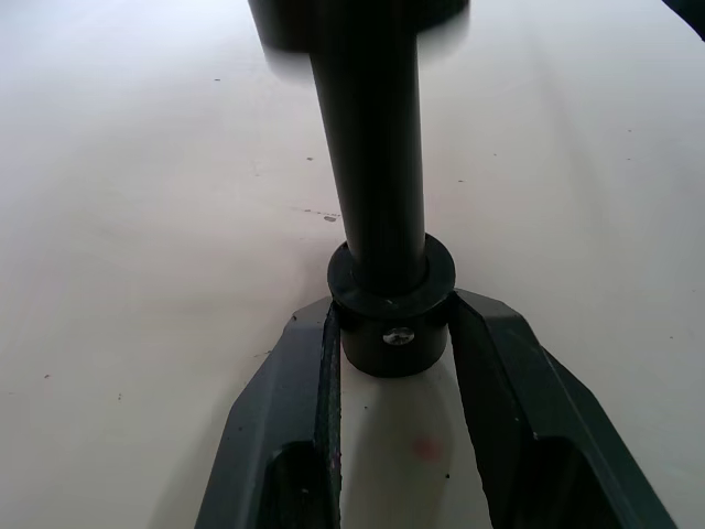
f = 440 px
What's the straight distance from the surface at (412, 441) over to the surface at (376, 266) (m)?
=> 0.041
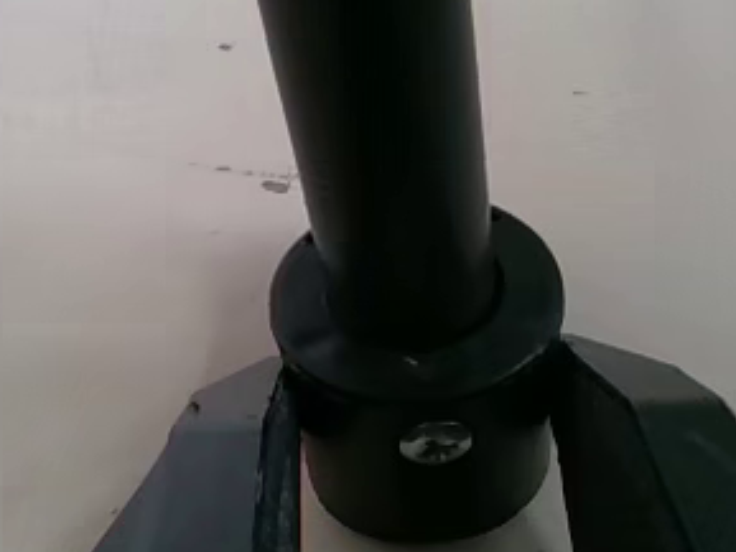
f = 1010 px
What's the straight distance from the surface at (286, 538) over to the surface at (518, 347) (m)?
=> 0.027
